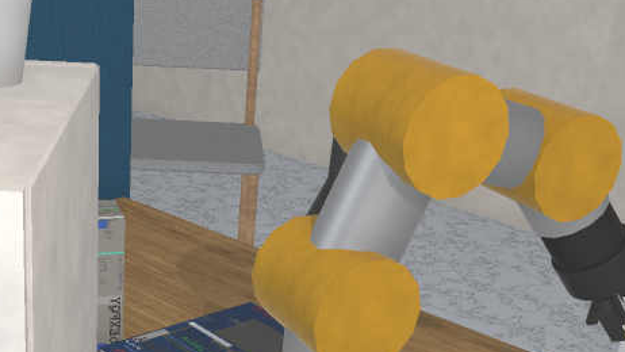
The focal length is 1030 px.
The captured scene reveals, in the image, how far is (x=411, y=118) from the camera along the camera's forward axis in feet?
2.50

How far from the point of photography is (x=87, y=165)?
0.87 meters

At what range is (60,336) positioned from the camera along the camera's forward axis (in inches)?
29.13

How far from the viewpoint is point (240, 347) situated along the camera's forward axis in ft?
3.66

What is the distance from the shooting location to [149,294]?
4.165ft

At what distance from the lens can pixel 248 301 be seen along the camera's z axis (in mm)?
1277

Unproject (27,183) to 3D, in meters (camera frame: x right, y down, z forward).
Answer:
(-0.169, 0.004, 0.599)

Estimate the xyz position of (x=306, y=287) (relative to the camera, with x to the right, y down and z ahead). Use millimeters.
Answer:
(-5, 86, 791)

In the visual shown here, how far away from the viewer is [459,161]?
79.7cm

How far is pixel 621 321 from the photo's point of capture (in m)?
1.01

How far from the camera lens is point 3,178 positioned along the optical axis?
605mm
